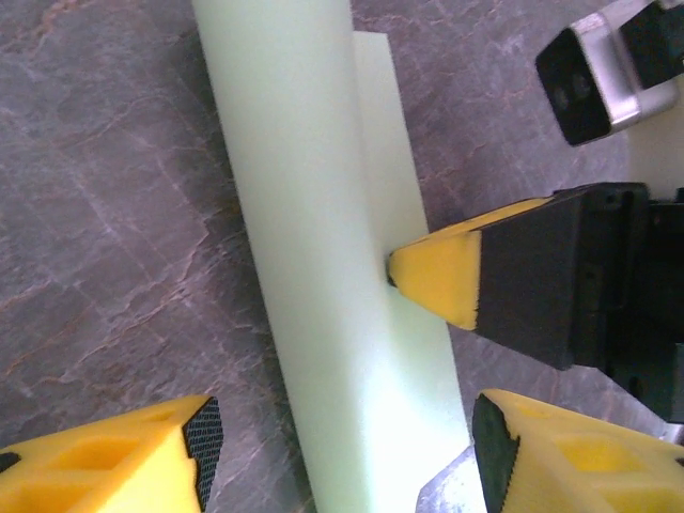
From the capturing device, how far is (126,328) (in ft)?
0.368

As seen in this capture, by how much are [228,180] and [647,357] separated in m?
0.138

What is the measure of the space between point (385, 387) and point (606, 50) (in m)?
0.133

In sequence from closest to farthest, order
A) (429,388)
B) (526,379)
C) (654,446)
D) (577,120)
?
(654,446)
(577,120)
(429,388)
(526,379)

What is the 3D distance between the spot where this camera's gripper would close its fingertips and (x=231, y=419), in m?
0.051

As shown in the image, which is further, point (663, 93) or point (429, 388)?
point (429, 388)

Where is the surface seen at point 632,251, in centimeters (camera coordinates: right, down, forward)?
(9.4, -0.2, 13.2)

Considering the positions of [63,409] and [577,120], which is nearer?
[63,409]

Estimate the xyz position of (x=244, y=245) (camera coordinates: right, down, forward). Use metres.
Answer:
(-0.029, -0.004, 0.134)

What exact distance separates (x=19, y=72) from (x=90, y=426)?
8.5cm

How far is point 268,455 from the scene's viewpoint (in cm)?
13.6

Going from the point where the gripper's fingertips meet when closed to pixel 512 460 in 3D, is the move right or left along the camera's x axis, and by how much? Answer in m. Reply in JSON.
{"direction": "right", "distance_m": 0.028}

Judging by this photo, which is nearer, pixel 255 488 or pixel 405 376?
pixel 255 488

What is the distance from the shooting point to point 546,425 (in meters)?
0.072

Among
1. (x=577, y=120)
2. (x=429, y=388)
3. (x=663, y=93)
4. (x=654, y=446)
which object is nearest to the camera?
(x=654, y=446)

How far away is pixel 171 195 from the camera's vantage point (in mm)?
121

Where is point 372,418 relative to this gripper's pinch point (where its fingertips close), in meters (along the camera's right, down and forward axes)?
(0.010, 0.018, 0.043)

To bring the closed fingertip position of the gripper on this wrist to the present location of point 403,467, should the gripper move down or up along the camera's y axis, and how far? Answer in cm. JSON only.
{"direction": "down", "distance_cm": 4.2}

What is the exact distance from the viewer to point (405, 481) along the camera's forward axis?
155 millimetres

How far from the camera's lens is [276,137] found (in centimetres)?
11.4

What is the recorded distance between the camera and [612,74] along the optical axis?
0.136 metres

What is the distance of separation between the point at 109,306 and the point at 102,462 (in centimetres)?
4.6

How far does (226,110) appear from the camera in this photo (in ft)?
0.382

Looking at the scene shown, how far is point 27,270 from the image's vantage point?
0.327 feet

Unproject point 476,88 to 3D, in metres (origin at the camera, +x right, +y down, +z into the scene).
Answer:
(0.071, -0.087, 0.214)

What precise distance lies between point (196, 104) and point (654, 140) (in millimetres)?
148

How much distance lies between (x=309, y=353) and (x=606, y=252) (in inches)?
3.93
